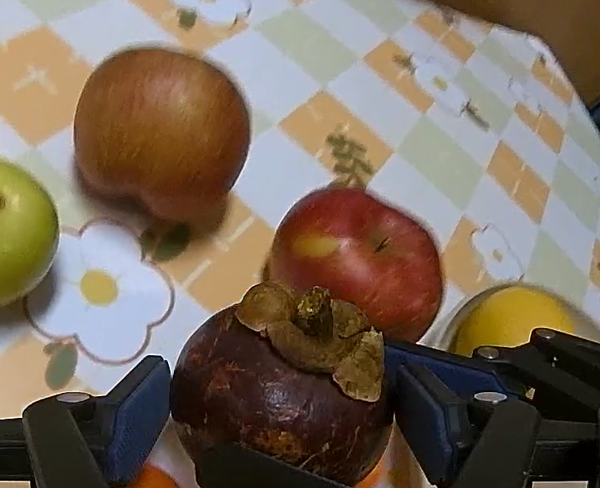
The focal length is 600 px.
Query: So how far is the spot at x=286, y=385 from the spot at x=32, y=165 in centimetres? Format: JSON
Result: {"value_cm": 13.7}
Query: Need depth of the spot at x=32, y=165 from the camera. Report lengths in centimetres. Format: JSON
Result: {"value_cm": 20.9}
Query: Guess how far the spot at x=26, y=429 is from the lens. Report lengths in centimetres. Format: JSON
Result: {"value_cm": 8.8}
